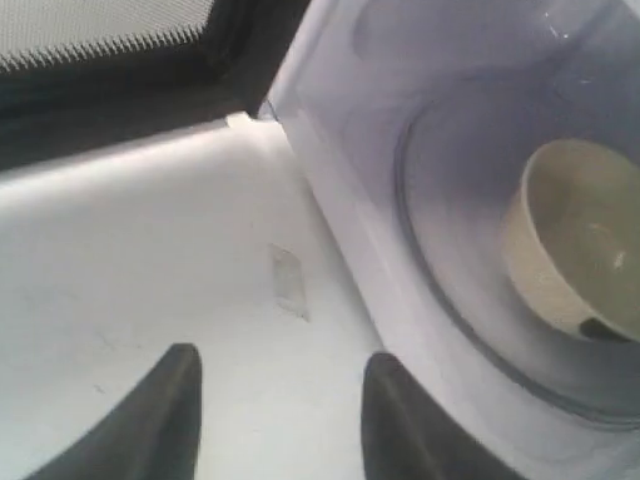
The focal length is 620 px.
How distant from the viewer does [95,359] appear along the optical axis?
12.06 inches

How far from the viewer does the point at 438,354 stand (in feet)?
0.980

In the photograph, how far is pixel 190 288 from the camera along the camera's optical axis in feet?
1.150

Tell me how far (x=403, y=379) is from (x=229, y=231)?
29.1 cm

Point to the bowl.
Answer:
(601, 245)

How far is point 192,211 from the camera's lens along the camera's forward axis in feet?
1.255

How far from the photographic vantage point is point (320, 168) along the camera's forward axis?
365 millimetres

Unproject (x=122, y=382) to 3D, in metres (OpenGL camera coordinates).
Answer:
(-0.099, -0.071, -0.305)

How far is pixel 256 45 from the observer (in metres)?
0.376

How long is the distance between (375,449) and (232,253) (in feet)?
0.899

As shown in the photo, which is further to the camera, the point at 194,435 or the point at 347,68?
the point at 347,68

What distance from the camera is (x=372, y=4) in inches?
13.53

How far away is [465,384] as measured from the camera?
289 mm

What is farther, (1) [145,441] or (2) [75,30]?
(2) [75,30]

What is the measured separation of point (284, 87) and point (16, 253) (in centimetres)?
18.2

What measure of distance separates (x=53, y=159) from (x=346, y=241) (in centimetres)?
18.2

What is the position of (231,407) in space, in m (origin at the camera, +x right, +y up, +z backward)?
(-0.015, -0.029, -0.106)

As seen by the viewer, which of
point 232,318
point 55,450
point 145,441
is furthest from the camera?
point 232,318
